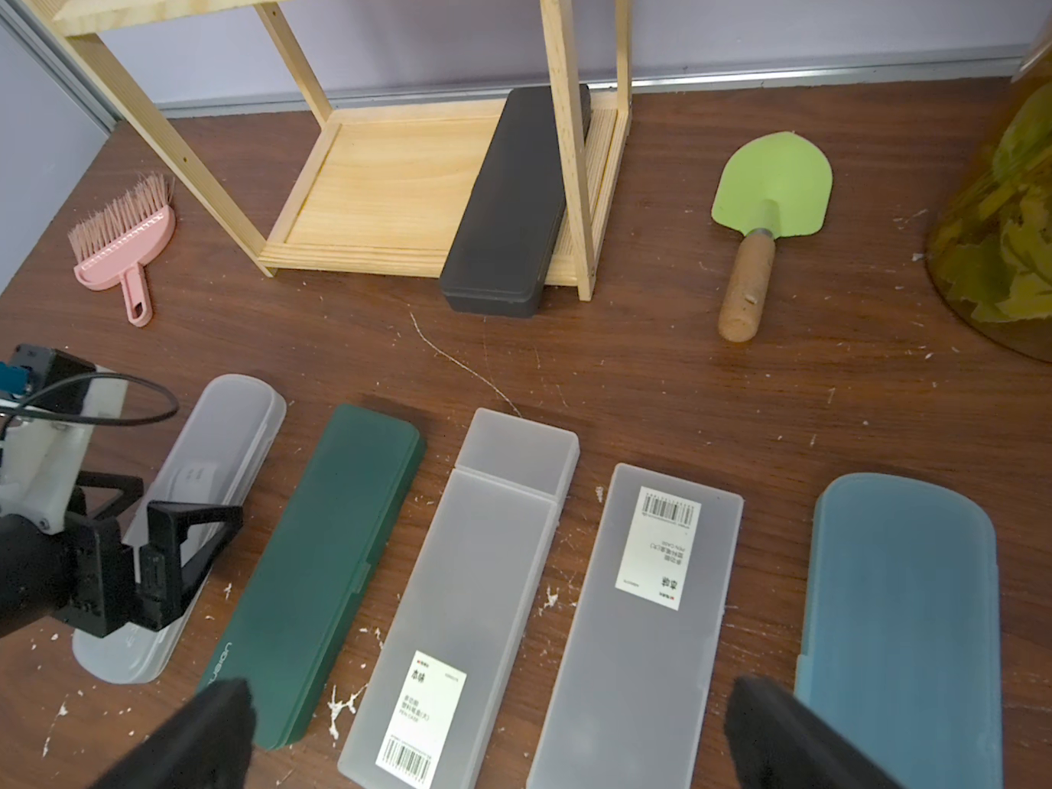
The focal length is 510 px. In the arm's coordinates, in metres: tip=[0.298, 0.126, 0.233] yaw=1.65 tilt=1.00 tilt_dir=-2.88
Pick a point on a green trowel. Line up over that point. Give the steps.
Green trowel: at (770, 203)
Going straight down, the gripper lands at: (576, 724)
Error right in the picture ≈ 0.167 m
Error up in the picture ≈ 0.309 m
Picture right, in the arm's axes = (cos(yaw), sin(yaw)) = (cos(1.65), sin(1.65)) = (-0.079, 0.997)
Picture up, in the arm's axes = (-sin(yaw), cos(yaw)) = (-0.997, -0.079)
Move = error right × picture right + error up × picture up = 0.167 × (-0.079, 0.997) + 0.309 × (-0.997, -0.079) = (-0.321, 0.142) m
Goal = tip + move = (0.298, 0.126) + (-0.321, 0.142) = (-0.023, 0.268) m
Distance to move = √((-0.321)² + 0.142²) = 0.351 m
Lined up before moving (within 0.02 m)? 0.351 ≥ 0.02, so no
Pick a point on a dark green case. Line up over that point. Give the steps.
Dark green case: at (280, 643)
Going straight down, the gripper lands at: (576, 724)
Error right in the picture ≈ -0.177 m
Error up in the picture ≈ 0.039 m
Picture right, in the arm's axes = (cos(yaw), sin(yaw)) = (cos(1.65), sin(1.65)) = (-0.079, 0.997)
Picture up, in the arm's axes = (-sin(yaw), cos(yaw)) = (-0.997, -0.079)
Move = error right × picture right + error up × picture up = -0.177 × (-0.079, 0.997) + 0.039 × (-0.997, -0.079) = (-0.025, -0.180) m
Goal = tip + move = (0.298, 0.126) + (-0.025, -0.180) = (0.273, -0.054) m
Distance to move = √((-0.025)² + (-0.180)²) = 0.182 m
Lined up before moving (within 0.02 m)? 0.182 ≥ 0.02, so no
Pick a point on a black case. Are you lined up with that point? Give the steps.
Black case: at (500, 254)
Going straight down, the gripper lands at: (576, 724)
Error right in the picture ≈ -0.025 m
Error up in the picture ≈ 0.277 m
Picture right, in the arm's axes = (cos(yaw), sin(yaw)) = (cos(1.65), sin(1.65)) = (-0.079, 0.997)
Picture up, in the arm's axes = (-sin(yaw), cos(yaw)) = (-0.997, -0.079)
Move = error right × picture right + error up × picture up = -0.025 × (-0.079, 0.997) + 0.277 × (-0.997, -0.079) = (-0.274, -0.047) m
Goal = tip + move = (0.298, 0.126) + (-0.274, -0.047) = (0.024, 0.079) m
Distance to move = √((-0.274)² + (-0.047)²) = 0.278 m
Lined up (within 0.02 m)? 0.278 ≥ 0.02, so no
